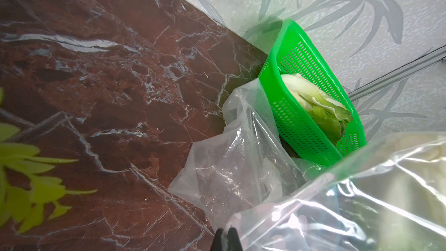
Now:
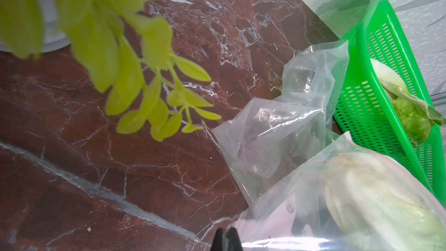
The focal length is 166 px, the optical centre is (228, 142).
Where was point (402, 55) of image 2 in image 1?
[319, 65]
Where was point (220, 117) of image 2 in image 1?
[153, 156]
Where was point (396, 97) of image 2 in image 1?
[313, 104]
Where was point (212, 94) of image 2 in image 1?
[140, 135]
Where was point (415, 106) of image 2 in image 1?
[326, 111]
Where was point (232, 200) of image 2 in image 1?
[175, 235]
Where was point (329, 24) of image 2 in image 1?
[258, 45]
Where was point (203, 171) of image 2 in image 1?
[138, 215]
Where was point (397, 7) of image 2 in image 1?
[307, 27]
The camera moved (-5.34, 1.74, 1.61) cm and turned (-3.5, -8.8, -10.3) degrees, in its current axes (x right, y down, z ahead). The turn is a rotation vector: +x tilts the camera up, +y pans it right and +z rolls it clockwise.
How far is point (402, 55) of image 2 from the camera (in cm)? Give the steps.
Match in image 1: (319, 65)
Lens distortion: small, but non-square pixels can throw off triangulation
Depth ≈ 38.1 cm
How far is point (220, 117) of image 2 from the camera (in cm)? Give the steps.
Match in image 1: (153, 156)
Lens distortion: small
With the camera's turn undone = (153, 156) rotated by (3.5, 8.8, 10.3) degrees = (182, 135)
Disparity in x = 182 - 220 = -38 px
Pixels from centre = 182 - 228 = -46 px
Depth = (focal length * move right - pixels from centre * move ahead) / disparity = (166 * (-5.34) - (-46) * 1.61) / (-38) = (-886.44 - (-74.06)) / (-38) = -812.38 / (-38) = 21.4 cm
